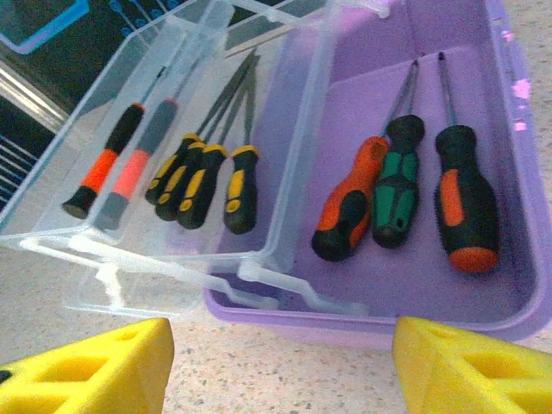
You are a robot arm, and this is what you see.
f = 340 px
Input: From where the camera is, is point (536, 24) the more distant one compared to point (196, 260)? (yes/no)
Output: Yes.
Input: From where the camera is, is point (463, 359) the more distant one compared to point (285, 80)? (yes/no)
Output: No.
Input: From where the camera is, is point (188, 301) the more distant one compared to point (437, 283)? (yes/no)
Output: Yes.
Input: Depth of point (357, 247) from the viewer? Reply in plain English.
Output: About 9.0 in.
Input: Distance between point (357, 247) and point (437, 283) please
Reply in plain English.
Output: Estimated: 2.1 in.
